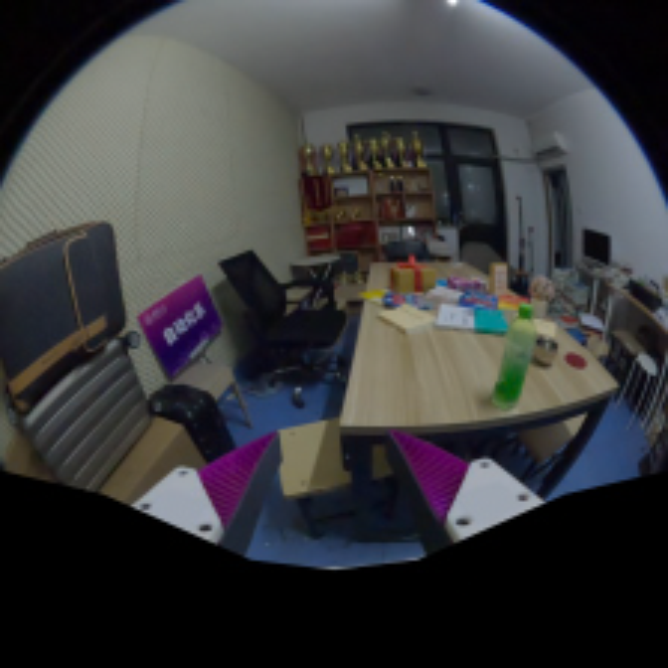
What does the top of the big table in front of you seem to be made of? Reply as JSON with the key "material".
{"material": "wood or wood-effect board"}

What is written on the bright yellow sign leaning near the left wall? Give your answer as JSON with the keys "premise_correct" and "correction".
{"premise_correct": false, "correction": "The sign near the left wall is purple, not bright yellow, and it has large white characters on it."}

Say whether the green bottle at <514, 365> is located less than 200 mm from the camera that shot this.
nope

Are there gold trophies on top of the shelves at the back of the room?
Yes, a row of them.

